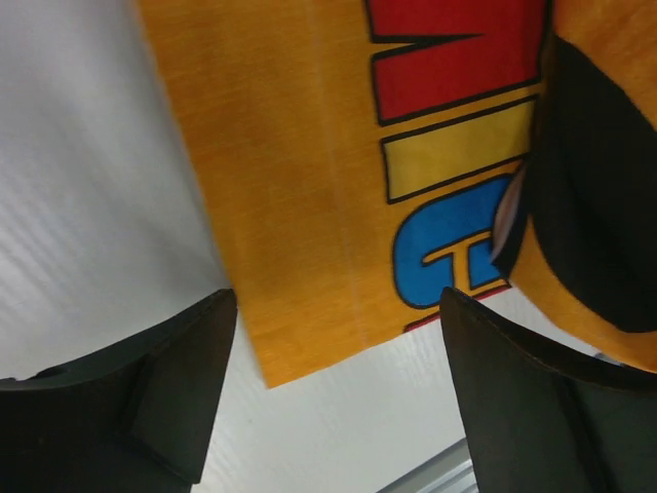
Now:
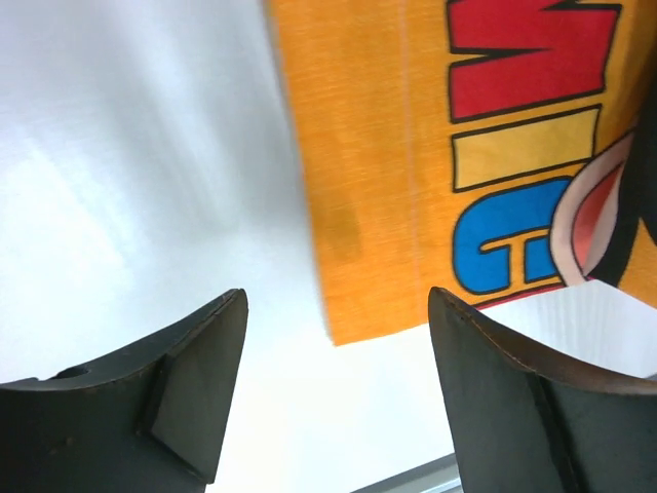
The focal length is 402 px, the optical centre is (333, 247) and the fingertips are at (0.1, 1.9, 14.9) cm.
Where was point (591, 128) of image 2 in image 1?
[529, 121]
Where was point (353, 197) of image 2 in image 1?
[271, 223]
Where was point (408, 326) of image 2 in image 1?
[349, 354]
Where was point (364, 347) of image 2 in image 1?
[303, 382]
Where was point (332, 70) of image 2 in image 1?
[223, 69]
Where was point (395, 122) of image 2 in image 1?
[313, 129]
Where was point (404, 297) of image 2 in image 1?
[343, 324]
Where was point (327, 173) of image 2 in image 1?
[236, 198]
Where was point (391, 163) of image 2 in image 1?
[313, 178]
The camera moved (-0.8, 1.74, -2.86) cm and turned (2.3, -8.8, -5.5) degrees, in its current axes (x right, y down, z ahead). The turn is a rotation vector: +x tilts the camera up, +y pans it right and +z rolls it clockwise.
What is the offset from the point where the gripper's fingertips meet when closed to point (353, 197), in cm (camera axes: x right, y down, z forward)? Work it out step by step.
In image 1: (271, 223)
Lens distortion: small
Without the rotation = (271, 223) rotated by (-2.3, 8.8, 5.5) degrees = (335, 237)
Disparity in y = 237 - 197 = 40 px
Pixels from centre = 237 - 247 = -10 px
Depth = (focal length × move down - pixels from centre × move ahead) / disparity = (402 × 1.74 - (-10) × (-2.86)) / 40 = (699.48 - 28.6) / 40 = 670.88 / 40 = 16.8 cm
Right of the camera = (x - centre x) × depth / focal length = (353 - 333) × 16.8 / 402 = 0.8 cm
Down from the camera = (y - centre y) × depth / focal length = (197 - 247) × 16.8 / 402 = -2.1 cm
From the fingertips = (right, down, depth) - fingertips = (0.8, -2.1, 16.8) - (0.1, 1.9, 14.9) = (0.7, -4.0, 1.9) cm
Would the fingertips close on that exact spot? no
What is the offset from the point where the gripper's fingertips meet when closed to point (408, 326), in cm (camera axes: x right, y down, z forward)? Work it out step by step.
In image 1: (349, 354)
Lens distortion: small
Without the rotation = (349, 354) rotated by (-2.3, 8.8, 5.5) degrees = (401, 377)
Disparity in y = 377 - 326 = 51 px
Pixels from centre = 377 - 247 = 130 px
Depth = (focal length × move down - pixels from centre × move ahead) / disparity = (402 × 1.74 - 130 × (-2.86)) / 51 = (699.48 - (-371.8)) / 51 = 1071.28 / 51 = 21.0 cm
Right of the camera = (x - centre x) × depth / focal length = (408 - 333) × 21.0 / 402 = 3.9 cm
Down from the camera = (y - centre y) × depth / focal length = (326 - 247) × 21.0 / 402 = 4.1 cm
From the fingertips = (right, down, depth) - fingertips = (3.9, 4.1, 21.0) - (0.1, 1.9, 14.9) = (3.8, 2.2, 6.1) cm
Would the fingertips close on that exact spot? no
